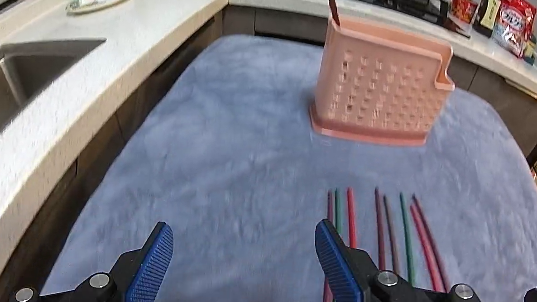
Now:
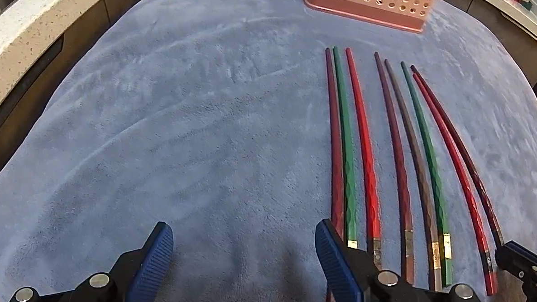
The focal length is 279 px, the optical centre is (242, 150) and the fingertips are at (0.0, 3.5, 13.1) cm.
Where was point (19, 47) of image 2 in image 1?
[36, 179]
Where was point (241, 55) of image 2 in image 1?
[248, 205]
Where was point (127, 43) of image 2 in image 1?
[140, 182]
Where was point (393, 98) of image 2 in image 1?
[386, 241]
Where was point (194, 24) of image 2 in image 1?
[204, 161]
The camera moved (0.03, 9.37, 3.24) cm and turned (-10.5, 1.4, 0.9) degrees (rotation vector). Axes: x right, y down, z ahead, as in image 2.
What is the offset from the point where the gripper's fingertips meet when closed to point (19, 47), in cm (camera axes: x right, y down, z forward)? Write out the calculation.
In image 1: (36, 179)
Lens distortion: too large to triangulate
Depth by eye: about 19.4 cm
Right of the camera: about -21.8 cm
Down from the camera: about -10.2 cm
From the fingertips = (right, down, depth) - fingertips = (-21.8, -10.2, 19.4) - (0.0, 3.5, 13.1) = (-21.8, -13.7, 6.3) cm
Between the fingers? no
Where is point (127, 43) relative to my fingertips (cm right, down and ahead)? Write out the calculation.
In image 1: (140, 182)
Lens distortion: too large to triangulate
Depth by eye: about 25.9 cm
Right of the camera: about -12.0 cm
Down from the camera: about -11.3 cm
From the fingertips = (right, down, depth) - fingertips = (-12.0, -11.3, 25.9) - (0.0, 3.5, 13.1) = (-12.0, -14.8, 12.8) cm
Between the fingers? no
